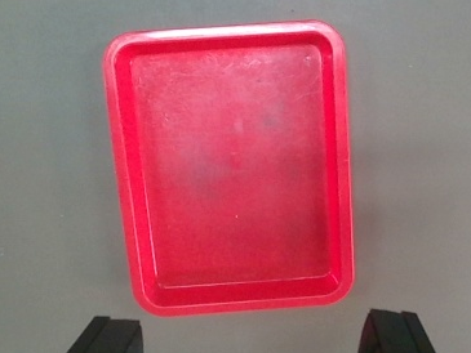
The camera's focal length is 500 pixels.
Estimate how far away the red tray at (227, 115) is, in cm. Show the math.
True size ≈ 32.7 cm
Opposite edges: (222, 28), (241, 309)
Apparent size = √((241 − 222)² + (309 − 28)²) = 282 px
Distance from the camera = focal length × true size ÷ apparent size = 500 × 32.7 ÷ 282 = 58.0 cm
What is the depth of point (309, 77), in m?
0.57
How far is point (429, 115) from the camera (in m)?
0.59
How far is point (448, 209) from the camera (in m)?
0.61
